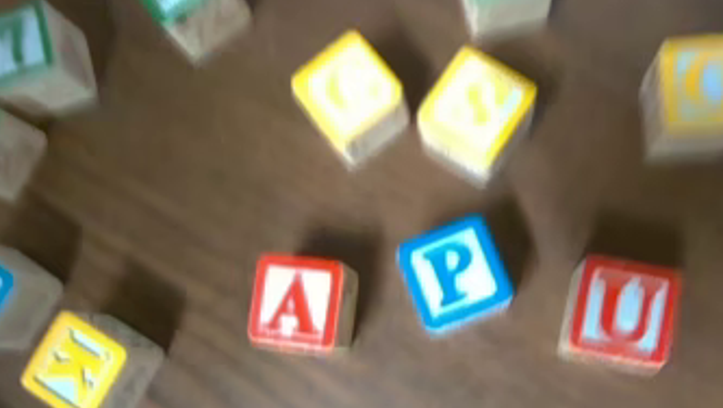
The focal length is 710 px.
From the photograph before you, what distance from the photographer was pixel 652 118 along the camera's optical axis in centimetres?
24.2

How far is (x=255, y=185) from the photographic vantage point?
277mm

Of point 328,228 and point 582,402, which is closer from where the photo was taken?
point 582,402

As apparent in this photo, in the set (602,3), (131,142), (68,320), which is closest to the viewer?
(68,320)

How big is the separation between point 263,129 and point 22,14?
0.326 feet

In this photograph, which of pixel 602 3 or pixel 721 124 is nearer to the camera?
pixel 721 124

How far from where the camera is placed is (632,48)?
0.263 m

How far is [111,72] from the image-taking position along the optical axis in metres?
0.300

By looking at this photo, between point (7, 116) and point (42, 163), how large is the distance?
1.05 inches

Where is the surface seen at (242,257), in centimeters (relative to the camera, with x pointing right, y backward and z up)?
(-4.5, -27.2, -2.1)

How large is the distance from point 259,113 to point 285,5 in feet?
0.151

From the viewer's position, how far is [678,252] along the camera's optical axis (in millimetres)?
243

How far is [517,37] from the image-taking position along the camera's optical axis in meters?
0.272

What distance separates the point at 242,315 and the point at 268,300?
0.036 m

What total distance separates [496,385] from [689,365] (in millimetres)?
66

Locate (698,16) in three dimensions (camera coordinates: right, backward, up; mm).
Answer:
(124, -261, 69)

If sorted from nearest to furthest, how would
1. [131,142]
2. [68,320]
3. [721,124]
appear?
[721,124], [68,320], [131,142]

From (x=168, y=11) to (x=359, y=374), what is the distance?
0.150 metres

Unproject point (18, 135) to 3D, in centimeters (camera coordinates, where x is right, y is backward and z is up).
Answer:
(-13.4, -28.3, 2.6)

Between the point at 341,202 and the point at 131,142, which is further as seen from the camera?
the point at 131,142

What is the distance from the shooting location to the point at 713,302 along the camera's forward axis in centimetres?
23.7

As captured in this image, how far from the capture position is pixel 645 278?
21.5 cm

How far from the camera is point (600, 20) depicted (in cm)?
26.7
